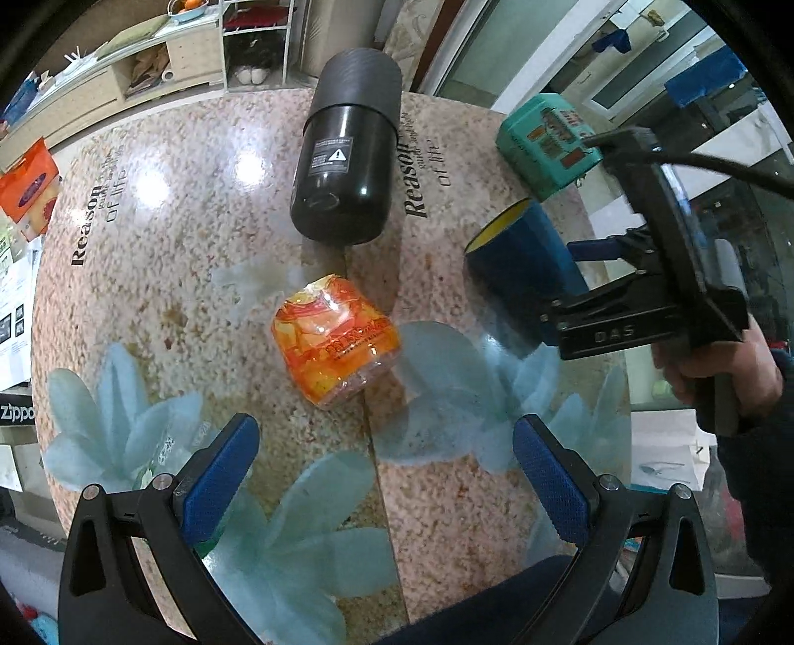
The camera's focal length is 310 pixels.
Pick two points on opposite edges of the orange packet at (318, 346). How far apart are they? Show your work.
Physical span ~ 6.1 cm
Opposite edges: (286, 368), (376, 308)
Span in pixels = sqrt((376 - 286)**2 + (368 - 308)**2) = 108 px
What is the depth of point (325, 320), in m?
0.154
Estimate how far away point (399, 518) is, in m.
0.202
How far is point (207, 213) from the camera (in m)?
0.202
